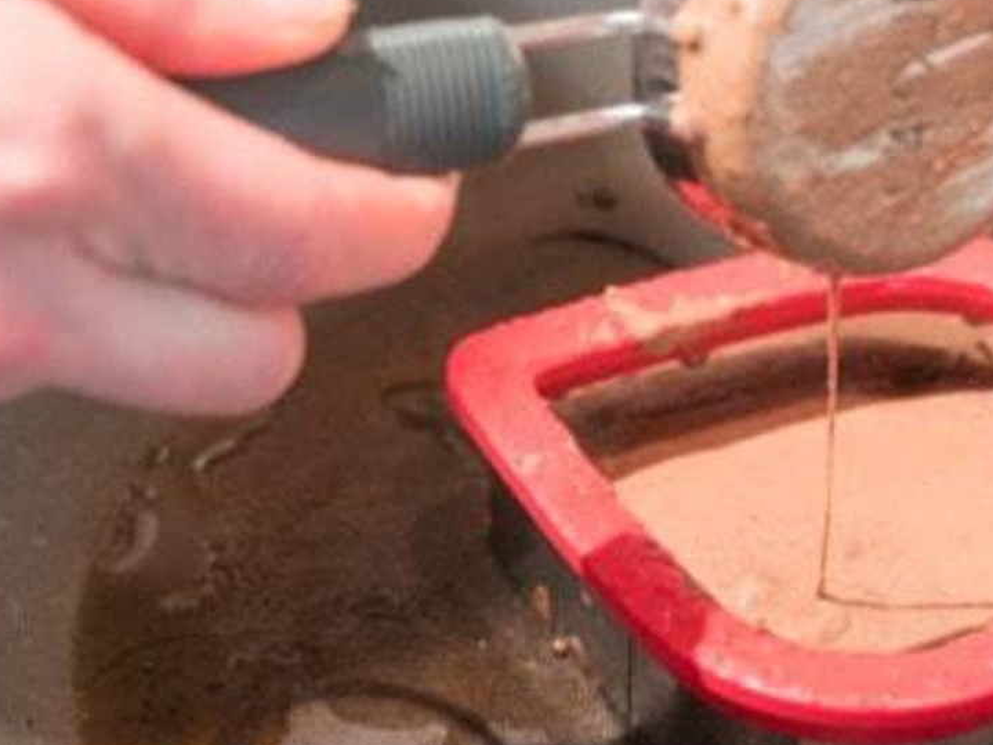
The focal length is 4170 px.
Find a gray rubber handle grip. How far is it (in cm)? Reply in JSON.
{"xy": [395, 97], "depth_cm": 52.6}
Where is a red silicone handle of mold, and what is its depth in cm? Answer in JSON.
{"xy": [781, 304], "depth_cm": 64.3}
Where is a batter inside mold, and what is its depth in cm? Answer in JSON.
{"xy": [891, 473], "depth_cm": 63.4}
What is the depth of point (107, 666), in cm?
62.3
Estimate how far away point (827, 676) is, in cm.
58.2
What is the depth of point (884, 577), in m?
0.62
